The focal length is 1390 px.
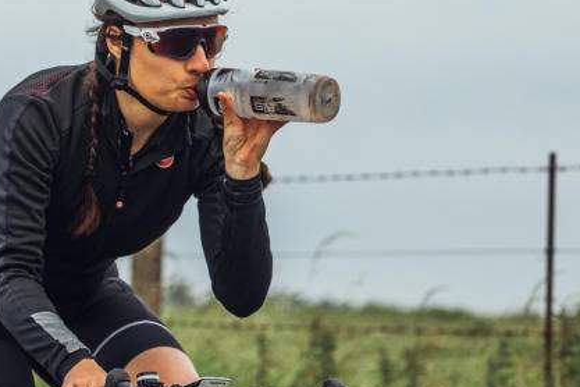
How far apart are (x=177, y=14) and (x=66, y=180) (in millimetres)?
577

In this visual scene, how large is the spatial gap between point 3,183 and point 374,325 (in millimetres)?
5673

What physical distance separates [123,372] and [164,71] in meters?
0.94

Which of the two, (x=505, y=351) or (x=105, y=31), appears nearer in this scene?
(x=105, y=31)

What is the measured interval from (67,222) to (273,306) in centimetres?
513

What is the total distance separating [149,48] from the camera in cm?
371

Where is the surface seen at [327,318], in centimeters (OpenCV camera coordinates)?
(23, 77, 871)

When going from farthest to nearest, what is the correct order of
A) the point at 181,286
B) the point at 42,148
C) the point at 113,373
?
the point at 181,286 > the point at 42,148 > the point at 113,373

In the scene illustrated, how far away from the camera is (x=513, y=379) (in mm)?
7171

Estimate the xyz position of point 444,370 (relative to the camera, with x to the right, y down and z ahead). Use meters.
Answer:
(0.88, 1.02, 8.11)

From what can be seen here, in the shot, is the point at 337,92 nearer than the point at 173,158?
Yes

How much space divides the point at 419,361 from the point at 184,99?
433 cm

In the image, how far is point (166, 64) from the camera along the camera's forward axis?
370cm

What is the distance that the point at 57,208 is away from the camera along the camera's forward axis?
3.90 meters

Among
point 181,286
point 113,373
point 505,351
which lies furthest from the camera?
point 181,286

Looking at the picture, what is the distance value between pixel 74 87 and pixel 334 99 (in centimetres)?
94

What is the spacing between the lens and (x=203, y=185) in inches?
159

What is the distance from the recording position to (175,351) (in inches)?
160

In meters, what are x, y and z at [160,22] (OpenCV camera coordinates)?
(-0.34, -0.45, 3.68)

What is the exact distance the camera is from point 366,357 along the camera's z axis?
333 inches

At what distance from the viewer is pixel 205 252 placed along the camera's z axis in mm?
3926

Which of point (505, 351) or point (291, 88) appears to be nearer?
point (291, 88)

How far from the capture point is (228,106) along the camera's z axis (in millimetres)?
3470
